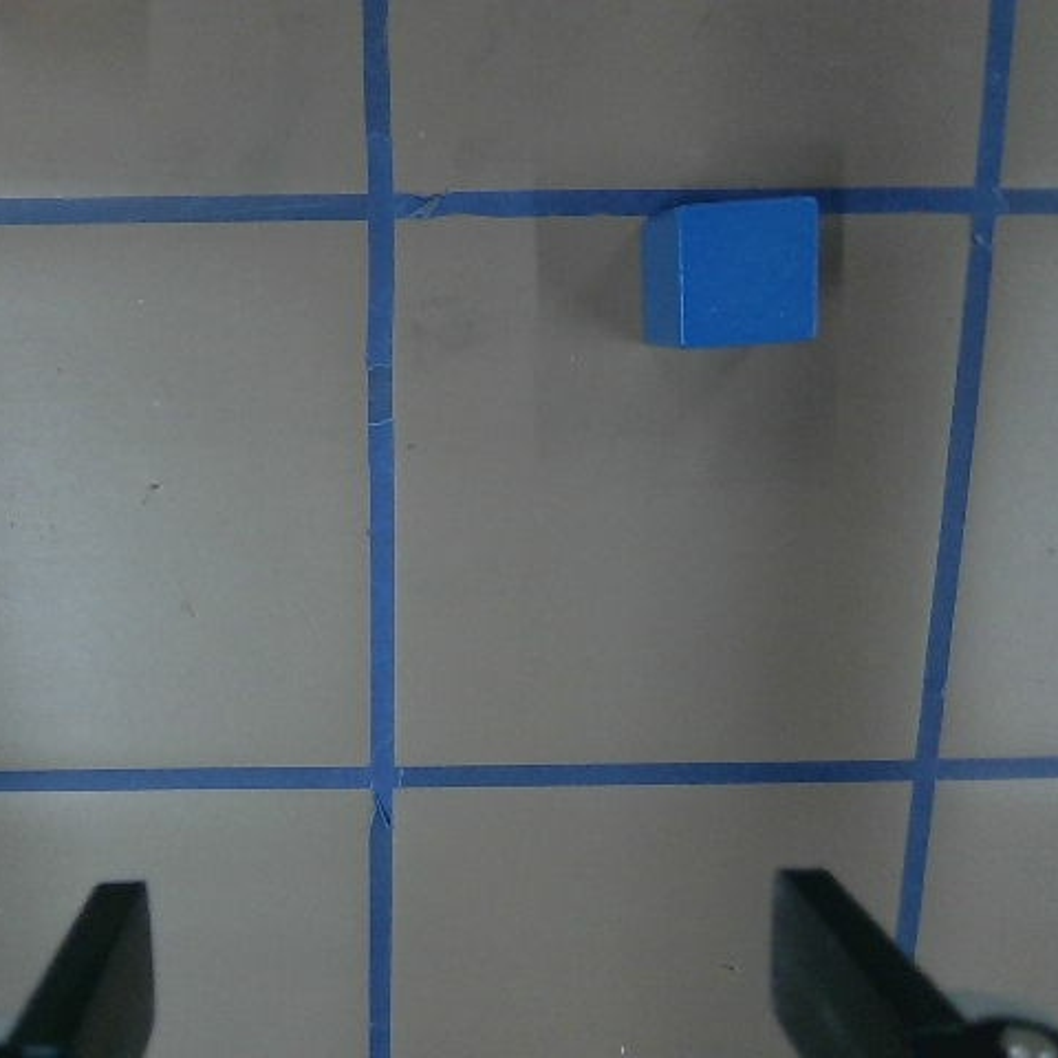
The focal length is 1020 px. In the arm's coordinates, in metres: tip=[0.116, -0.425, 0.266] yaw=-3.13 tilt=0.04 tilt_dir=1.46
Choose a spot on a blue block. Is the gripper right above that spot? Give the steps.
Blue block: at (730, 265)
Where the gripper would land: (413, 578)
Gap right in the image ≈ 0.111 m
Gap up in the image ≈ 0.121 m
Image right, in the arm's axes = (cos(yaw), sin(yaw)) = (cos(-3.13), sin(-3.13)) = (-1.000, -0.012)
Image up, in the arm's axes = (-sin(yaw), cos(yaw)) = (0.012, -1.000)
Move = gap right × image right + gap up × image up = 0.111 × (-1.000, -0.012) + 0.121 × (0.012, -1.000) = (-0.110, -0.122) m
Target = tip + move = (0.116, -0.425) + (-0.110, -0.122) = (0.006, -0.547) m
Length of the move = √((-0.110)² + (-0.122)²) = 0.164 m
Lined up (within 0.02 m)? 0.164 ≥ 0.02, so no
